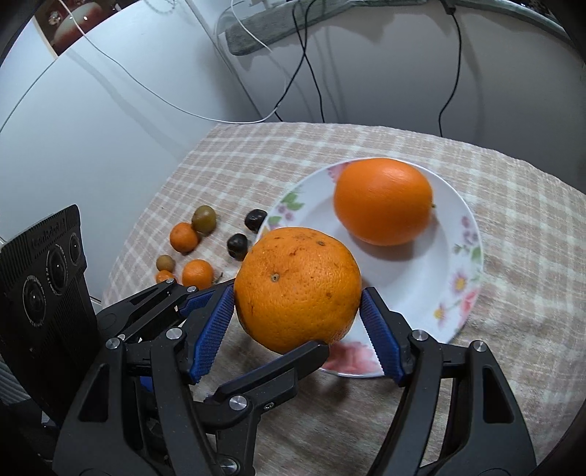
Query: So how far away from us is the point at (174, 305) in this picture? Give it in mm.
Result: 127mm
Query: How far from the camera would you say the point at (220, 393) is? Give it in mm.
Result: 65mm
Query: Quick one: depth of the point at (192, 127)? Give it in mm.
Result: 433mm
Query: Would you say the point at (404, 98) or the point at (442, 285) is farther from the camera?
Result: the point at (404, 98)
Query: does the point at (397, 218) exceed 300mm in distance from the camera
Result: no
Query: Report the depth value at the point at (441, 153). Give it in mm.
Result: 204mm
